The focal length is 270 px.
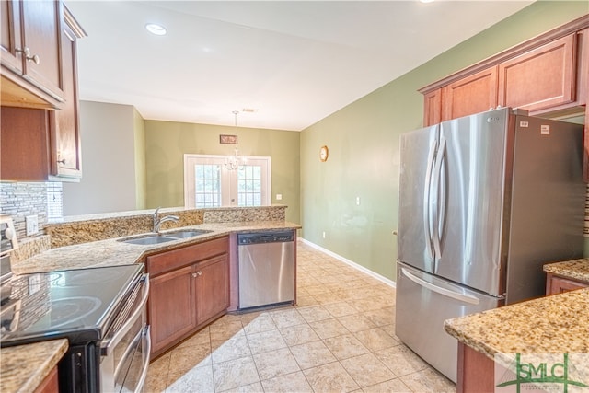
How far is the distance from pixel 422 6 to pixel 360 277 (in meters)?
3.23

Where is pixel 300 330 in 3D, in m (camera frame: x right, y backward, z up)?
(0.06, -2.48, -1.24)

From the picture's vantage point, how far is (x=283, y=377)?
187 cm

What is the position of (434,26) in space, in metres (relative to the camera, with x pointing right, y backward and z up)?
(1.19, -2.28, 1.45)

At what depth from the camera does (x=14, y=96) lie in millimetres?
1183

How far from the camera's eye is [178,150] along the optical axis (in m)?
5.63

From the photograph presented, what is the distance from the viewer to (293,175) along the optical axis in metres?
6.59

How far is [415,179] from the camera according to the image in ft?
6.72

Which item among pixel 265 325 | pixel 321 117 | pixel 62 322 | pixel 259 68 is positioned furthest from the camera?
pixel 321 117

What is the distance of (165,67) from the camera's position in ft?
10.1

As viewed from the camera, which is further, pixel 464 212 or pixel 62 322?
pixel 464 212

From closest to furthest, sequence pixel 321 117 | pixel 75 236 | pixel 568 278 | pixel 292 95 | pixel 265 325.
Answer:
pixel 568 278, pixel 75 236, pixel 265 325, pixel 292 95, pixel 321 117

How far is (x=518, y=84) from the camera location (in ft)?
5.95

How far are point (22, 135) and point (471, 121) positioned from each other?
8.07ft

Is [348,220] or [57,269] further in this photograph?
[348,220]

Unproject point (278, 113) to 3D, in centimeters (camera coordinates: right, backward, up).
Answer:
(-30, -502, 155)

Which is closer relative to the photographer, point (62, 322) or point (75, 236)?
point (62, 322)

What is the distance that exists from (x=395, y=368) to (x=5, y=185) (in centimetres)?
275

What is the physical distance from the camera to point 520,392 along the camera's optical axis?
2.31ft

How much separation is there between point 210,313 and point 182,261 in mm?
658

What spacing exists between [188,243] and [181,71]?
214 cm

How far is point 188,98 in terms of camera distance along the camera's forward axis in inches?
162

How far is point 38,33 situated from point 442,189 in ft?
7.51
